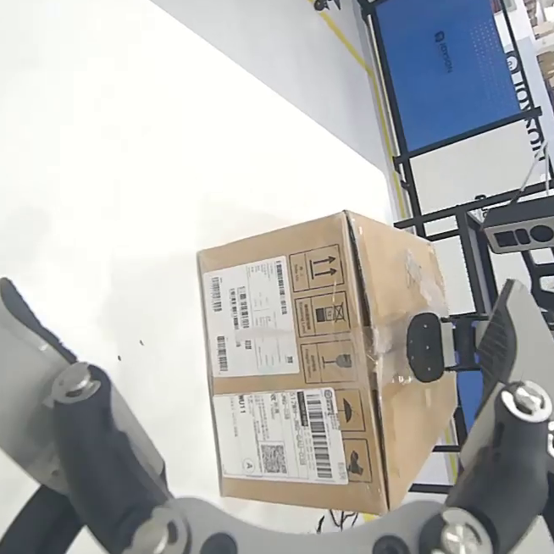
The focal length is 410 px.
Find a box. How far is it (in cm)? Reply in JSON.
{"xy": [321, 411], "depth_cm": 32.7}
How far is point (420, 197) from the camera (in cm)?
341.5
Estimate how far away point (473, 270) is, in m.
1.143
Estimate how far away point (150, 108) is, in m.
0.386
